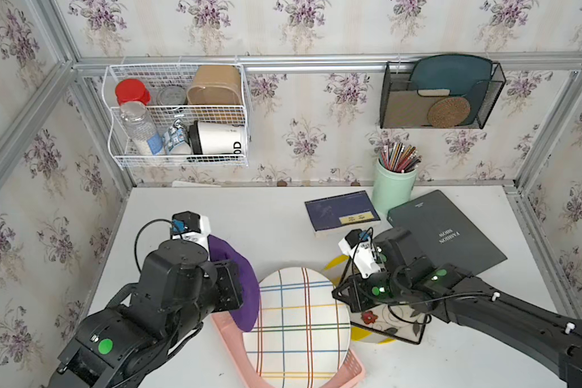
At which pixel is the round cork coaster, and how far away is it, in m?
(446, 112), 0.996 m
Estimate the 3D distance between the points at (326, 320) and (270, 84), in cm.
59.9
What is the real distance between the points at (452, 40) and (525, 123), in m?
0.334
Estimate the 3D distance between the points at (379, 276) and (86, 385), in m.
0.478
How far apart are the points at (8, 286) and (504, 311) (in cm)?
86.6
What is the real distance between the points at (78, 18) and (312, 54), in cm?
51.5
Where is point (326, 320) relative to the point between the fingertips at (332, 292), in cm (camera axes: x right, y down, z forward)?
-1.0, 5.8, 0.7
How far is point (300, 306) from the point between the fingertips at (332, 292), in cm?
7.9
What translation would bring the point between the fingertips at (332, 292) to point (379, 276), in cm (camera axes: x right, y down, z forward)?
8.0, -4.5, -9.9
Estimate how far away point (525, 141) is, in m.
1.173
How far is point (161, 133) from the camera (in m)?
0.953
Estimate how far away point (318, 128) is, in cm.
114.4
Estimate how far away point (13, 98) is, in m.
0.806
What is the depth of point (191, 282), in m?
0.466
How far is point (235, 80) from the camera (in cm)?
91.4
